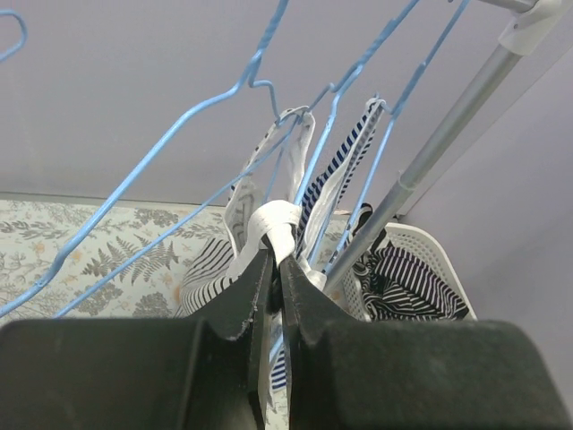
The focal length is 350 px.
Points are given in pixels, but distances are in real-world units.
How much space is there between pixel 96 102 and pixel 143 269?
27.9 cm

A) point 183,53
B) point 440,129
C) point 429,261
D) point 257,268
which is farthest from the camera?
point 429,261

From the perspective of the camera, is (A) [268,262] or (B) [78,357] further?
(A) [268,262]

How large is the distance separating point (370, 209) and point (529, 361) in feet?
2.220

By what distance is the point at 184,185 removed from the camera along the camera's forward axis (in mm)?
701

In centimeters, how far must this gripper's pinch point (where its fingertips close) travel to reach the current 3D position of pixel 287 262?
2.0

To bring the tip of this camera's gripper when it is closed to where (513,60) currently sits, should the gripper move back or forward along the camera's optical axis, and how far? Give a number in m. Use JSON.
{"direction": "forward", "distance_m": 0.117}

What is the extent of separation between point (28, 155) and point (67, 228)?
0.137 metres

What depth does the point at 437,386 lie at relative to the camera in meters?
0.030

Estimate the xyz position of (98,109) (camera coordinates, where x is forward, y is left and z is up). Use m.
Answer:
(0.535, 0.278, 0.167)

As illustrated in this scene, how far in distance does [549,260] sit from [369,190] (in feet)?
1.207

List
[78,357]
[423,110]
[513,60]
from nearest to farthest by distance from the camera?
[78,357], [513,60], [423,110]

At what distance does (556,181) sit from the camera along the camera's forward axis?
57.5 centimetres

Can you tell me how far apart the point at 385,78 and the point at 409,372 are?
0.627 meters

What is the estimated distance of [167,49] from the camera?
47.8cm

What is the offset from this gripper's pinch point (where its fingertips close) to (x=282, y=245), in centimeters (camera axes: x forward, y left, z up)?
(-0.4, -0.3, 0.7)

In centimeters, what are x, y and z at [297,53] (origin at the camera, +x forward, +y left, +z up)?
(51.6, -2.7, 24.4)

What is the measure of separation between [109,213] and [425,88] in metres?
0.613

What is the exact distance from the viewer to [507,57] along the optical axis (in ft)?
0.871

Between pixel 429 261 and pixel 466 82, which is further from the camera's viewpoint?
pixel 429 261

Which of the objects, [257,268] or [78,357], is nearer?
[78,357]

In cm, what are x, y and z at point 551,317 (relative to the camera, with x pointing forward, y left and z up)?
(56.9, -44.6, -16.3)

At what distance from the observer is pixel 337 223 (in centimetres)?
82.2

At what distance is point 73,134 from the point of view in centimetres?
56.4

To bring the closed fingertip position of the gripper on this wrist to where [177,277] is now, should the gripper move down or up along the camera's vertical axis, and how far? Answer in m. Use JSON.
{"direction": "down", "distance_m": 0.086}

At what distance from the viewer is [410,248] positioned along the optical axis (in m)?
0.785

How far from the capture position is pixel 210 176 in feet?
2.283
